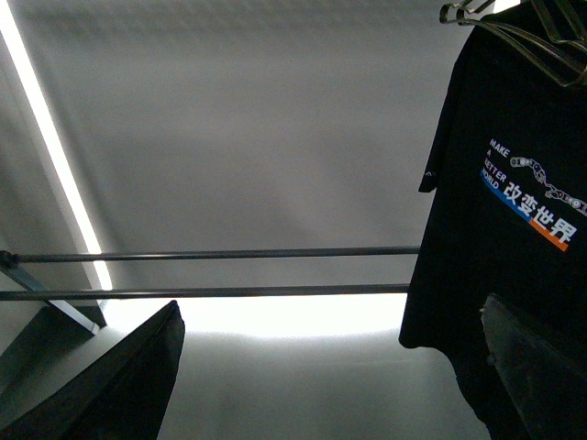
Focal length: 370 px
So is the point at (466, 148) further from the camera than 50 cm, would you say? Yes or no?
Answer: Yes.
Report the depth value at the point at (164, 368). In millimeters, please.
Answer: 87
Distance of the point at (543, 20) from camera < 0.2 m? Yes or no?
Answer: No.
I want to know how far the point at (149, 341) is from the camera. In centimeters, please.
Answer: 8.1
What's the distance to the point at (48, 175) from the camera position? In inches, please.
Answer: 55.1
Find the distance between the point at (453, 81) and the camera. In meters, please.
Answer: 0.635
